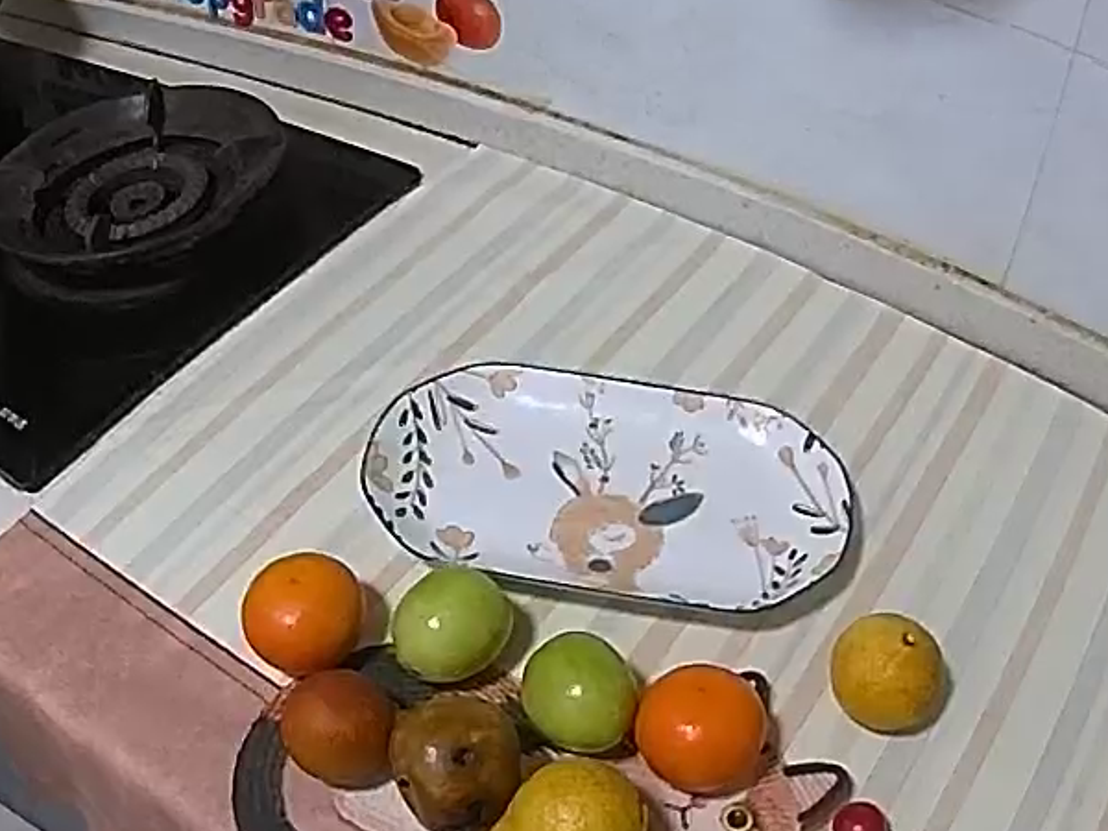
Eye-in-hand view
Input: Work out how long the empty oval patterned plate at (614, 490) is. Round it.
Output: 11 in.
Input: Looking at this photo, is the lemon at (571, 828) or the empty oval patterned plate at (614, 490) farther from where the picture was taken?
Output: The empty oval patterned plate.
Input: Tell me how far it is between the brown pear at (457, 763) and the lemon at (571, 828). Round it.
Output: 2 in.
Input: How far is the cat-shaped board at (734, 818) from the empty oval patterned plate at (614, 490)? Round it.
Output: 8 in.
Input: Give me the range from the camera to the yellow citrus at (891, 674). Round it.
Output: 21 in.
